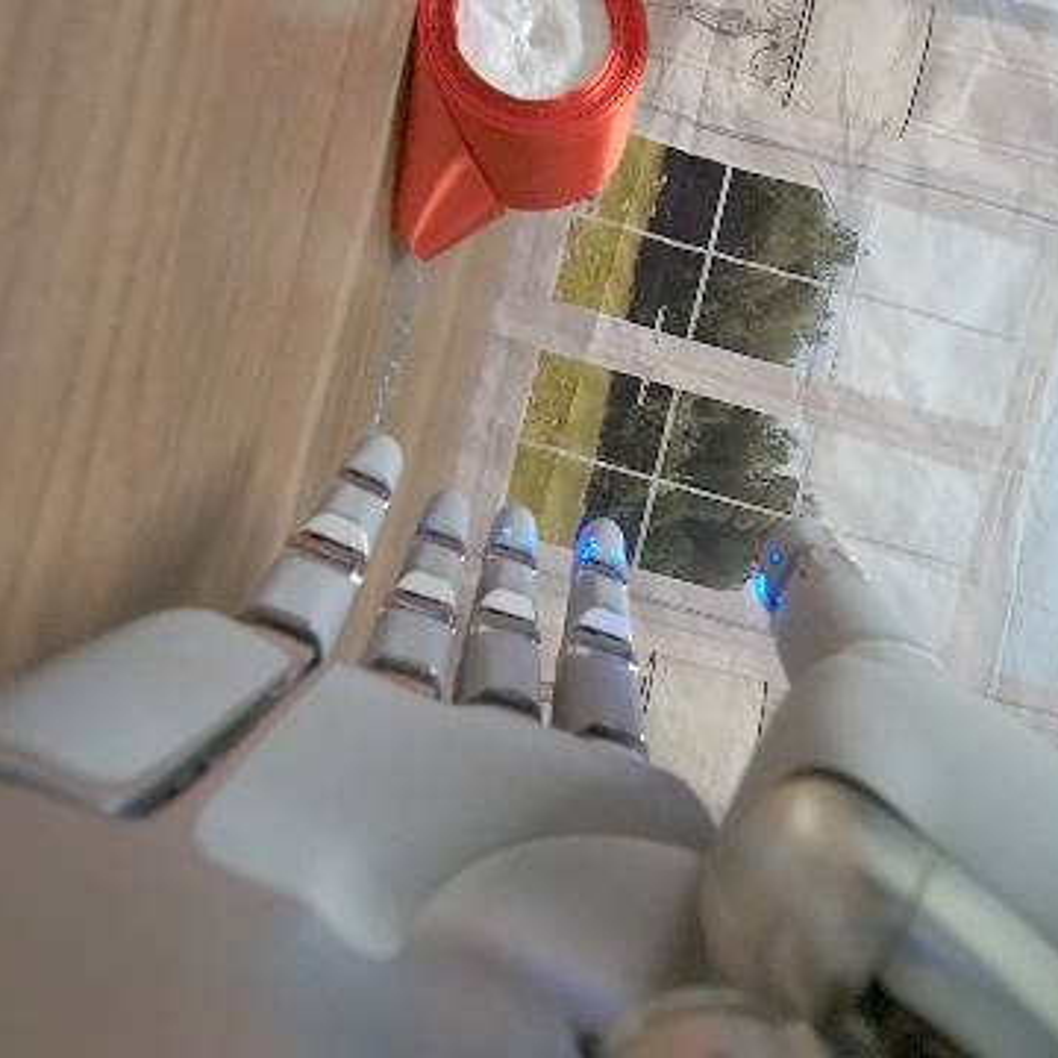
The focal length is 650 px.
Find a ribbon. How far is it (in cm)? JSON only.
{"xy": [501, 151], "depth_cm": 24.6}
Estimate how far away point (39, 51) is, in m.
0.101
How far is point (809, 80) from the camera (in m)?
0.583
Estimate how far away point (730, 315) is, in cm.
58.5
